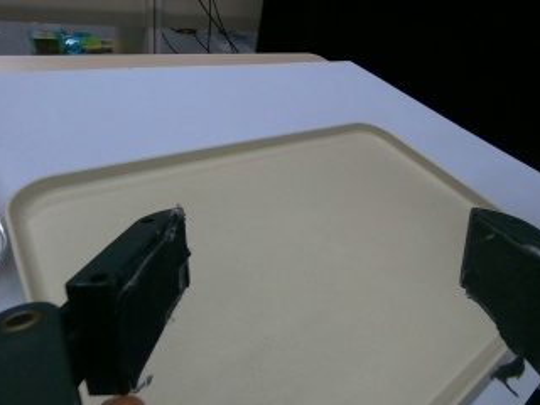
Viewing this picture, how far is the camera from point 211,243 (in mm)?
261

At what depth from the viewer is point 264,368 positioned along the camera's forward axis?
0.197 m

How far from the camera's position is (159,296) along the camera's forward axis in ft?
0.243

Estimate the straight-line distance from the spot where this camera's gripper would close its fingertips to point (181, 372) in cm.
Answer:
12.8

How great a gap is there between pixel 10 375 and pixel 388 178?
0.368 meters

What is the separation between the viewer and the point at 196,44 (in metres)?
2.191

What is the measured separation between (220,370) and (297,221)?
13.6cm

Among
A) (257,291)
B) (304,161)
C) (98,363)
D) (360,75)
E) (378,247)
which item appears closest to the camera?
(98,363)

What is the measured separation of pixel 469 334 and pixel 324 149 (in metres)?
0.230

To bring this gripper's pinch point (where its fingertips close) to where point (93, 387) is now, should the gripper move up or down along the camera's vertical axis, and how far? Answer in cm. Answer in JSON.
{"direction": "down", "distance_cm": 2.6}

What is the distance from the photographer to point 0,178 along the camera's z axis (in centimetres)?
27.4

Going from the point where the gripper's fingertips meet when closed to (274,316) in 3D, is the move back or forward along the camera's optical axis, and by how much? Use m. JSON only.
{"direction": "forward", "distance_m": 0.112}

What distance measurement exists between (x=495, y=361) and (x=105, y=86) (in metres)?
0.439

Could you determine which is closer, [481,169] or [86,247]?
[86,247]

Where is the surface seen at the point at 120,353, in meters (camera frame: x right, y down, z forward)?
(-0.025, 0.026, 0.064)

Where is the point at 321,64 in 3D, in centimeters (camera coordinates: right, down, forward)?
(9.1, -24.1, 63.4)

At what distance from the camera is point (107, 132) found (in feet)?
1.136

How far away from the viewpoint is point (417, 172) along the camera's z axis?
1.289ft

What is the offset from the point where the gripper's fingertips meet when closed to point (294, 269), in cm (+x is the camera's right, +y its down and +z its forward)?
(-0.1, 4.0, 14.5)

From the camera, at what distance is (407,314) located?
0.800ft

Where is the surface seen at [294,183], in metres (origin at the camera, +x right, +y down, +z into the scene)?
(0.023, -0.018, 0.339)

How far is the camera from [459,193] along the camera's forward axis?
0.368 m

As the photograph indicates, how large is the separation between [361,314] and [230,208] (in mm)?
128

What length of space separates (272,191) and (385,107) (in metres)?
0.304

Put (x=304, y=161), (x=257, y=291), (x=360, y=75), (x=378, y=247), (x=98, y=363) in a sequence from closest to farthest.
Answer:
(x=98, y=363), (x=257, y=291), (x=378, y=247), (x=304, y=161), (x=360, y=75)

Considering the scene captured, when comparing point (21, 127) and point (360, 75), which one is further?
point (360, 75)

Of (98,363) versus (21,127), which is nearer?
(98,363)
